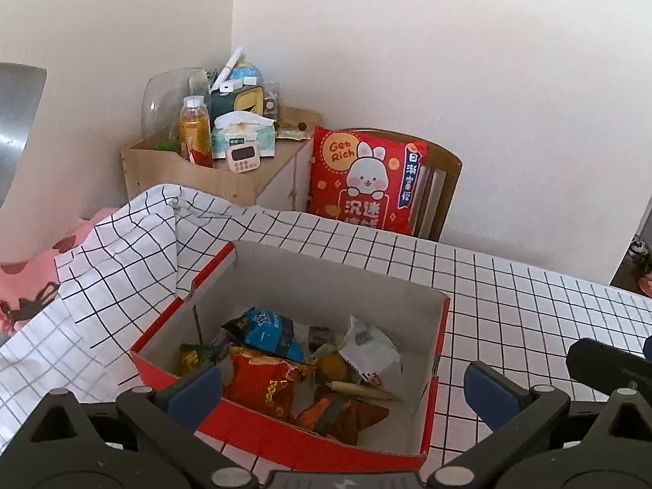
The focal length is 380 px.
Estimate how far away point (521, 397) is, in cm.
9.7
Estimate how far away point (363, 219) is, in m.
1.160
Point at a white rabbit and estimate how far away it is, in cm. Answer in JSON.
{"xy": [368, 173], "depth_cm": 110.4}
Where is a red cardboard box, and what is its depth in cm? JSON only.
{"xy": [315, 292], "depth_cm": 46.9}
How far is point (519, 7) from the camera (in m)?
0.844
